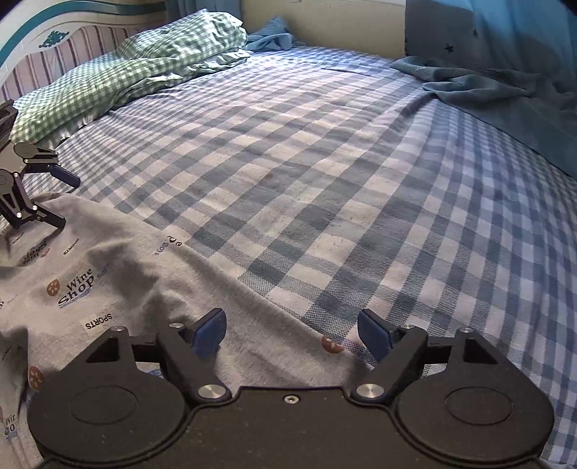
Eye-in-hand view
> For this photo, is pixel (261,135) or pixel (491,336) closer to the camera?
Pixel (491,336)
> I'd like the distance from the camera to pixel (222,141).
Around 34.0 cm
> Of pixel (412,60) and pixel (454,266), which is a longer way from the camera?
Pixel (412,60)
